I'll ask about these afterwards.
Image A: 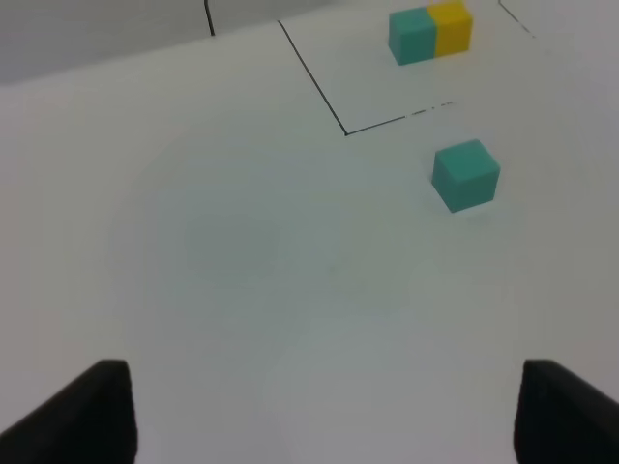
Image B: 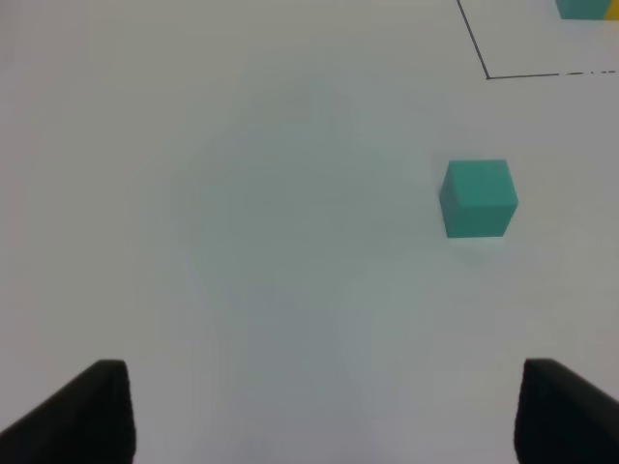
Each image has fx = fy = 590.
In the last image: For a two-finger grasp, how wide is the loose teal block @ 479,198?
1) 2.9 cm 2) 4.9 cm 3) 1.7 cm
2)
